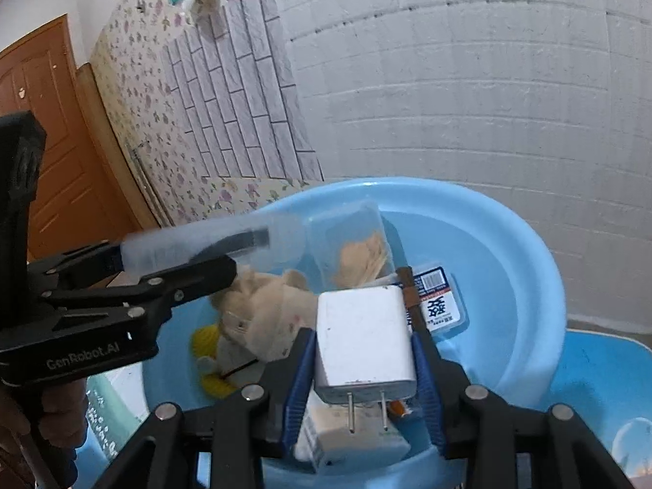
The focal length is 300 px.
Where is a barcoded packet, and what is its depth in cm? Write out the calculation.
Pixel: (439, 301)
Edges: (428, 269), (449, 329)
Apparent size = sqrt((449 - 428)**2 + (329 - 269)**2) = 64 px
Real size ~ 4.6 cm
Depth = focal length * real size / apparent size = 300 * 4.6 / 64 = 21.6 cm
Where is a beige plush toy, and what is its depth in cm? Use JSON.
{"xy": [265, 309], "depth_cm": 13.6}
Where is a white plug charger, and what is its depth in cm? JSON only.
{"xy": [362, 342], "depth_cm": 10.7}
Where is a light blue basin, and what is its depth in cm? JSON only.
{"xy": [524, 240], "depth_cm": 16.0}
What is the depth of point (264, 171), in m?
0.90
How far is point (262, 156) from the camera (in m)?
0.86
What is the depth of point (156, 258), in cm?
15.5
